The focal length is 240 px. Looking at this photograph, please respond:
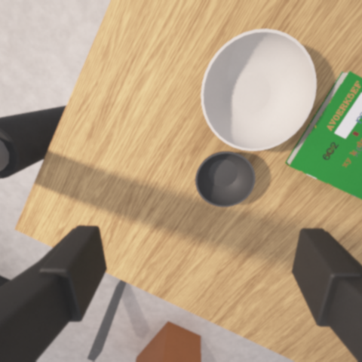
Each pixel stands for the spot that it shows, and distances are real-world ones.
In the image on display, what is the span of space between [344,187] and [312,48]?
0.694 ft

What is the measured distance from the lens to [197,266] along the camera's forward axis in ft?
1.528

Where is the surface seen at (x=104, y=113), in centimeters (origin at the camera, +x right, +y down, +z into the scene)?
(-11.3, -10.1, 36.6)

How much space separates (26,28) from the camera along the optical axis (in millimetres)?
1172

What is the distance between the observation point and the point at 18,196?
5.015 ft

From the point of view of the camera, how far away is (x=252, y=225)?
423mm

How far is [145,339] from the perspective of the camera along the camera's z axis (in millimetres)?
1975

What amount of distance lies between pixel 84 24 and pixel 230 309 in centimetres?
131.1

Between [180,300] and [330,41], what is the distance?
1.697 ft

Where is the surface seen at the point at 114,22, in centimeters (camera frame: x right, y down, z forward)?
(-8.7, -20.7, 31.9)

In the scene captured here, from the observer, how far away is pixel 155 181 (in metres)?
0.402

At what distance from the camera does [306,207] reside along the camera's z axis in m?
0.402

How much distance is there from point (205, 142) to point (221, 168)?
4.8 cm

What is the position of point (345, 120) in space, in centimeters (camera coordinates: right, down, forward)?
(23.3, -8.6, 32.6)

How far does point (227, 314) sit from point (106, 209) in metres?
0.341

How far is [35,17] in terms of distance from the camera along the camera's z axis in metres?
1.151

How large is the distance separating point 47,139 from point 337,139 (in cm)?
48.3

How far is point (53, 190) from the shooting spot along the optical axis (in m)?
0.422
